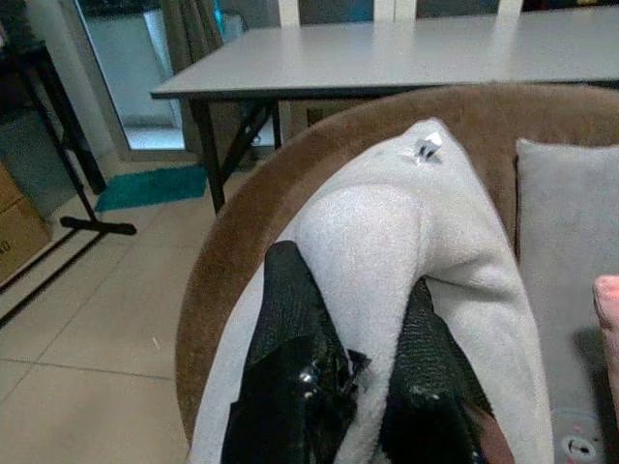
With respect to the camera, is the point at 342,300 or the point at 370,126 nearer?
the point at 342,300

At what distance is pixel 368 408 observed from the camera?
56 mm

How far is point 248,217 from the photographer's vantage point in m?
0.465

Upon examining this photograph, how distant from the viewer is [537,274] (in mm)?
456

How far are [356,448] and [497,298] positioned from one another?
64 mm

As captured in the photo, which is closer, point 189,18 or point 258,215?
point 258,215

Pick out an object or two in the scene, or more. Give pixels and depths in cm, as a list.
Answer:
- grey pillow (387, 232): 6.4 cm

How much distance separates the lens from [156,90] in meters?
0.745

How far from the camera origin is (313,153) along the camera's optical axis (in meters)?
0.521

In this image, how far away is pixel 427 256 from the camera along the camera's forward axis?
0.245 ft

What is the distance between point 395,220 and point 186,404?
40.2 centimetres

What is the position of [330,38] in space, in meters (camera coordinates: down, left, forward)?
(-0.484, -0.049, 1.003)

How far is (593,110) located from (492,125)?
13.3 cm

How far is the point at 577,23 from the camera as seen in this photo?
35.44 inches

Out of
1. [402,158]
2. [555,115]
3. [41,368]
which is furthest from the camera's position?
[41,368]

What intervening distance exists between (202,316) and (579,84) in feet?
2.069

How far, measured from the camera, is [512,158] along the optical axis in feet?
1.725

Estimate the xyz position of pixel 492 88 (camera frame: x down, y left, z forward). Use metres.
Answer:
(-0.202, -0.262, 0.568)
